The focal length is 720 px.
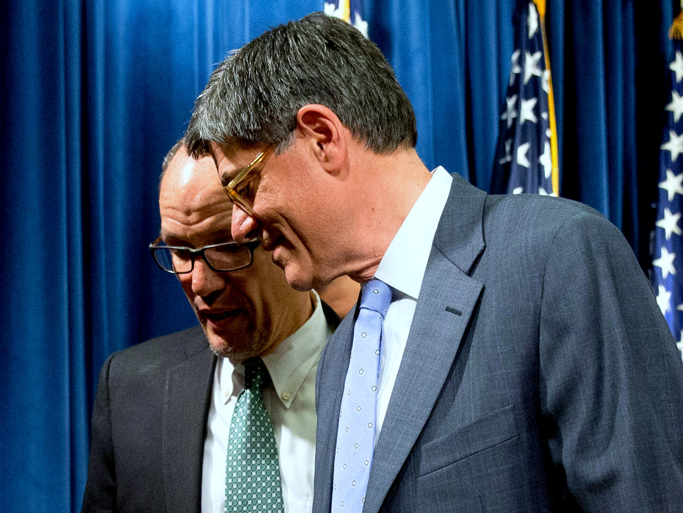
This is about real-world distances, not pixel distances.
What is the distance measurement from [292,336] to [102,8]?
1286 mm

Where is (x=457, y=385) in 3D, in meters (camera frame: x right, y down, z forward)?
(0.16, 0.17, 0.97)

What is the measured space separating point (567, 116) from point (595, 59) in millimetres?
268

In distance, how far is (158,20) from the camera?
7.75 ft

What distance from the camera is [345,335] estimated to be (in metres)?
1.28

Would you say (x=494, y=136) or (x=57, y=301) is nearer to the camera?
(x=57, y=301)

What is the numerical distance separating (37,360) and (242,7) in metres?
1.31

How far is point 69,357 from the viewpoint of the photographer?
2127mm

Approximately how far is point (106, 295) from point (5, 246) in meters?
0.32

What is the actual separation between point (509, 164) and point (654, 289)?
87 centimetres

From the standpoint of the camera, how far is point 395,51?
106 inches

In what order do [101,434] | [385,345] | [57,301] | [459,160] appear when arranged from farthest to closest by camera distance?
1. [459,160]
2. [57,301]
3. [101,434]
4. [385,345]

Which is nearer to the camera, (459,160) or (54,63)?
(54,63)

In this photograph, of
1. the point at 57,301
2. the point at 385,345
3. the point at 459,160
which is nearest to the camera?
the point at 385,345

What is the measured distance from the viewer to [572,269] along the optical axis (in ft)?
2.95

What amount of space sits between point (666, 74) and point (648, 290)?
2.68 m

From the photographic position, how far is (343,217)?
1126 mm

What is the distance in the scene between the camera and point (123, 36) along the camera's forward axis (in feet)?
7.56

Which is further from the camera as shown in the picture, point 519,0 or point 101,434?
point 519,0

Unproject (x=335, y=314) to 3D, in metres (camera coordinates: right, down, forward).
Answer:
(-0.02, 0.15, 1.81)

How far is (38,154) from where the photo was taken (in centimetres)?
212

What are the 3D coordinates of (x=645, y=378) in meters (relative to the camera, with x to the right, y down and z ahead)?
(0.37, 0.15, 0.87)

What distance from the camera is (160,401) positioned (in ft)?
5.55
